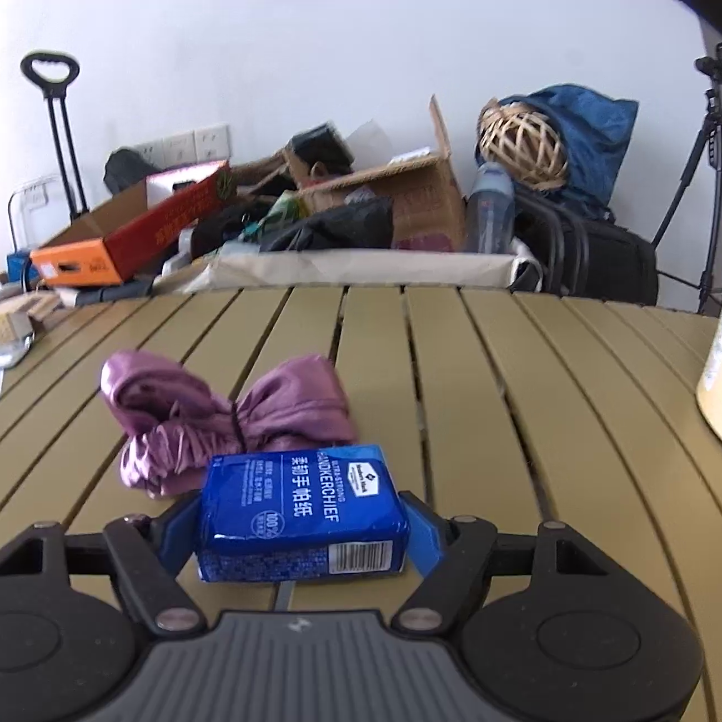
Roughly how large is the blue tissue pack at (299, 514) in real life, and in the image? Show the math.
Physical size ≈ 6.3 cm
Endpoints: (200, 520), (403, 509)
Apparent size = √((403 - 200)² + (520 - 509)²) = 203 px
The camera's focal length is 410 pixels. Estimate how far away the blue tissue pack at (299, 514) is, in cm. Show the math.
Distance = focal length × physical size / apparent size = 410 × 6.3 / 203 = 12.7 cm
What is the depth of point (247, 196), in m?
0.739
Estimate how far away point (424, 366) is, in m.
0.282
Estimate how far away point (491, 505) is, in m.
0.175
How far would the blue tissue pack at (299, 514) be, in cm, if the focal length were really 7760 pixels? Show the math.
Distance = focal length × physical size / apparent size = 7760 × 6.3 / 203 = 240.8 cm
